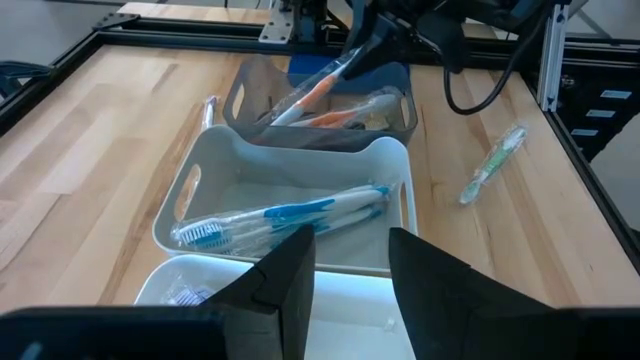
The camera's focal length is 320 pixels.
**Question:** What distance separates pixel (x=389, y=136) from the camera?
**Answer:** Maybe 0.306 m.

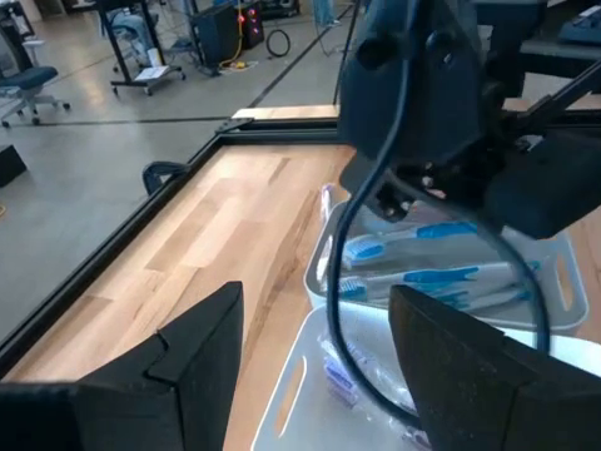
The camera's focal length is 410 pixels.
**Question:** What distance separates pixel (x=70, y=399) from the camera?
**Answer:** Maybe 0.034 m.

